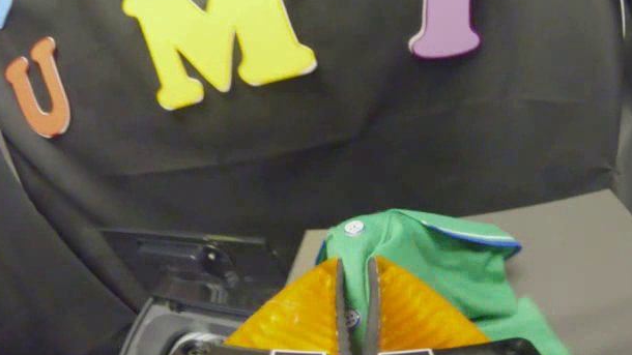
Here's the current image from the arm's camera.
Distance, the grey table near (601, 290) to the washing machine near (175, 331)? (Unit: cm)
Approximately 69.1 cm.
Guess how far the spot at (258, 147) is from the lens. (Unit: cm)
Approximately 71.1 cm.
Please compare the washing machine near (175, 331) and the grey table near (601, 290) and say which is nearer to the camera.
The grey table.
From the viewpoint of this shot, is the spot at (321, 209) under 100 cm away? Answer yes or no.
Yes.
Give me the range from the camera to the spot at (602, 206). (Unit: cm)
Approximately 24.9 cm.
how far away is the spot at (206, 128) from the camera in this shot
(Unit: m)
Approximately 0.696 m.
